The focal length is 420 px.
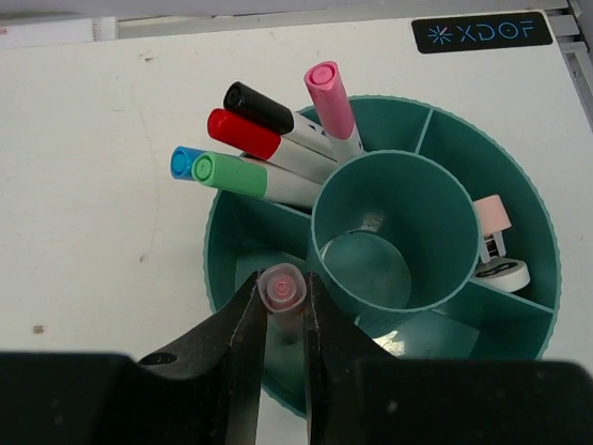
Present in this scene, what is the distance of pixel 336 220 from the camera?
0.679 feet

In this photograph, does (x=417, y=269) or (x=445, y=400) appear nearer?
(x=445, y=400)

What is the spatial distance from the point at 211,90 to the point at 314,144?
0.15 m

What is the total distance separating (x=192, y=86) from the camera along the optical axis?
31.6 cm

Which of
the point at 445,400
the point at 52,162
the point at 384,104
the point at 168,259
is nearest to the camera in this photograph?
the point at 445,400

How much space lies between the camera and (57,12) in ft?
1.17

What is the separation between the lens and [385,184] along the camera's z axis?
0.18 meters

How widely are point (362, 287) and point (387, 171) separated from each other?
88 millimetres

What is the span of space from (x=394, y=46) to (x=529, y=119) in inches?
4.57

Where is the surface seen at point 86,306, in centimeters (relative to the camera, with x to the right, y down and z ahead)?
(-13.0, 5.2, 25.8)

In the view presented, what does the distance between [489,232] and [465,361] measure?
0.526 ft

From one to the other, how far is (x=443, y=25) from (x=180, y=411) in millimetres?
368

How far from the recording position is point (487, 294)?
17.2 centimetres

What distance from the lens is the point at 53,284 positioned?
0.26 meters

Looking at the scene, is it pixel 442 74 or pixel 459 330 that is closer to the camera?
pixel 459 330

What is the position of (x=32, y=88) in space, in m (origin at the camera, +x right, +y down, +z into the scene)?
(-0.196, -0.100, 0.315)

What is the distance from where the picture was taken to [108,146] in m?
0.30

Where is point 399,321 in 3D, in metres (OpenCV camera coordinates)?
(0.039, 0.037, 0.156)

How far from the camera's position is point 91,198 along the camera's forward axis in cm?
28.4

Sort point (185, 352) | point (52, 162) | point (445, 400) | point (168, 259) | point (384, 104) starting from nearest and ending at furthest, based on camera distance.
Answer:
point (445, 400) < point (185, 352) < point (384, 104) < point (168, 259) < point (52, 162)

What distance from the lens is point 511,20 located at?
13.45 inches

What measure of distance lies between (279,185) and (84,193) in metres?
0.17

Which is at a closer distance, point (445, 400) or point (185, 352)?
point (445, 400)
